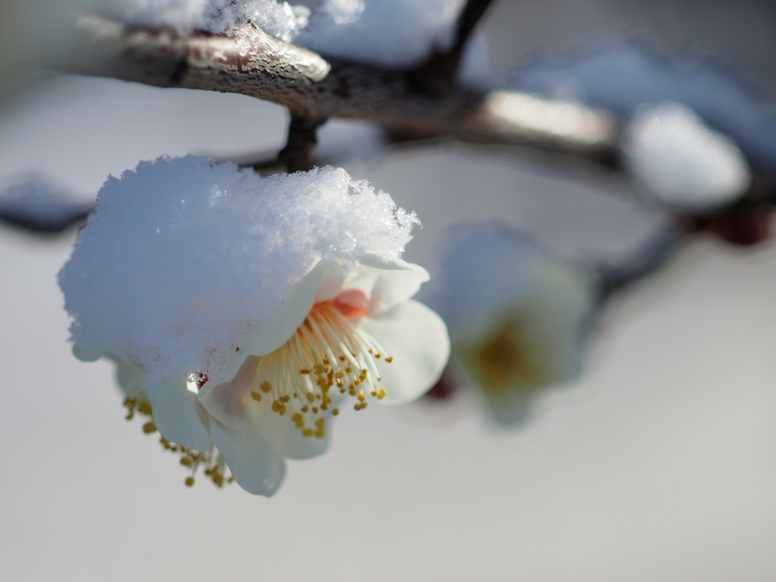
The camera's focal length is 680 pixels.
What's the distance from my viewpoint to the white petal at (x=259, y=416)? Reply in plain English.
2.2 inches, roughly.

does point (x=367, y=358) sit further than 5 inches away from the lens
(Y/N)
N.

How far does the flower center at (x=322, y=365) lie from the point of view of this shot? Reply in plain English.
Close to 2.1 inches.

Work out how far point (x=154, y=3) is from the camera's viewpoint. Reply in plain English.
Close to 1.6 inches.

